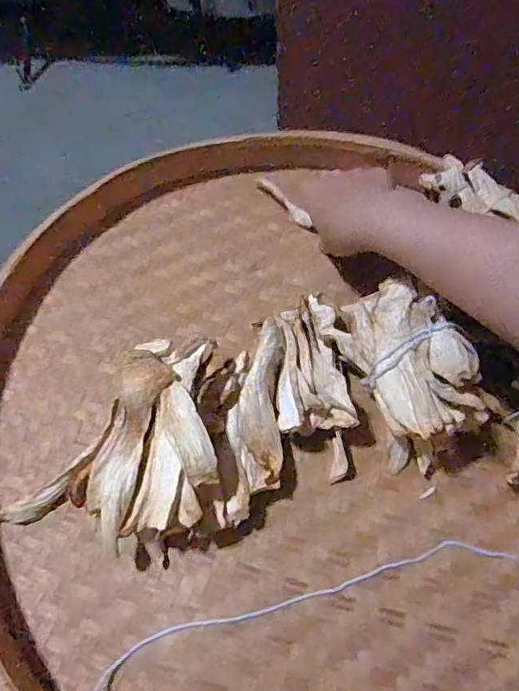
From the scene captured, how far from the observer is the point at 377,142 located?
0.538 meters

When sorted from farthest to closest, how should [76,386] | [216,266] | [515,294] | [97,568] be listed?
[216,266] → [76,386] → [97,568] → [515,294]

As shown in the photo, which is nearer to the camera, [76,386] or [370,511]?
[370,511]

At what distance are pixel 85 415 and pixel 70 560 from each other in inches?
4.43

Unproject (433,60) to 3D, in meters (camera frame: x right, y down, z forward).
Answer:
(0.159, -0.261, 0.471)

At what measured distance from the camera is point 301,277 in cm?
50.5

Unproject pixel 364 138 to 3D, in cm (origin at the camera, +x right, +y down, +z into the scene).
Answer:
(11.0, -21.6, 54.1)

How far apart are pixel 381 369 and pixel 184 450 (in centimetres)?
15.8

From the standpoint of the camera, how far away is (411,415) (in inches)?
14.64

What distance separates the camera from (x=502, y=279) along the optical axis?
1.033 ft

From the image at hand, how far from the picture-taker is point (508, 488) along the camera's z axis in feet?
1.335

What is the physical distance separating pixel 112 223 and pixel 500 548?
0.463m

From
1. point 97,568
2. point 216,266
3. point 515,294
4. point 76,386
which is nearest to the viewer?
point 515,294

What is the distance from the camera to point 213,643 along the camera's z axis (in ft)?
1.174

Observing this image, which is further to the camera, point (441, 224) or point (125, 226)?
point (125, 226)

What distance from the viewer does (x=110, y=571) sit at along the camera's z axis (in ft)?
1.272

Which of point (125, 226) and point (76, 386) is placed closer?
point (76, 386)

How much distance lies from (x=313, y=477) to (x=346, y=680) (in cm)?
13.3

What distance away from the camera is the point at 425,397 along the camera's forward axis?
365 millimetres

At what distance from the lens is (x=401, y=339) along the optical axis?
0.397 meters

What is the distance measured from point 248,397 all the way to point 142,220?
259 mm

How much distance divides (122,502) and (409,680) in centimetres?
22.5

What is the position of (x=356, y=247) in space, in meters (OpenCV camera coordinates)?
(0.075, -0.076, 0.403)
